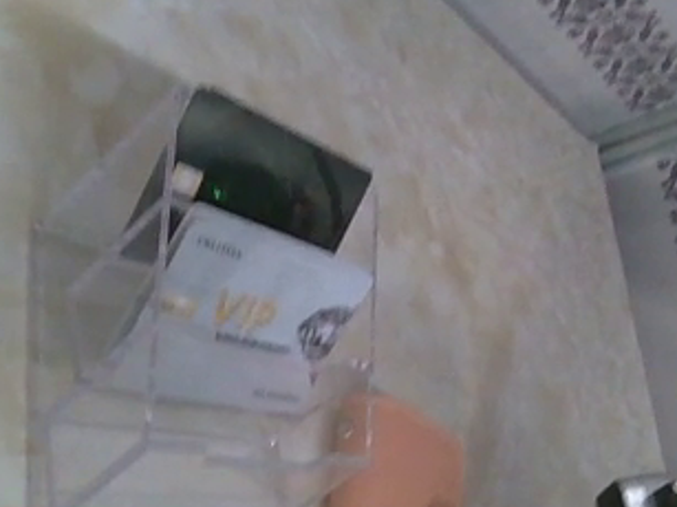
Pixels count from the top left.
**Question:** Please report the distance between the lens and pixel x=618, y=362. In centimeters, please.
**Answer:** about 70.9 centimetres

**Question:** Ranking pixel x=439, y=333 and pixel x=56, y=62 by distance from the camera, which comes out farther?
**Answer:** pixel x=439, y=333

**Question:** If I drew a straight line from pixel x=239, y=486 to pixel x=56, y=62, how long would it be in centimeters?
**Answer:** about 15.9 centimetres

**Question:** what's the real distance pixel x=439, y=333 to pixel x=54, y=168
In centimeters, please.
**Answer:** about 24.7 centimetres

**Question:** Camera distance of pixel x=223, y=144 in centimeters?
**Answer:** about 26.1 centimetres

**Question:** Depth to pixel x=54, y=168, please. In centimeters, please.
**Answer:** about 28.5 centimetres

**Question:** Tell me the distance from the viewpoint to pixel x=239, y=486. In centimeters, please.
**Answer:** about 30.0 centimetres

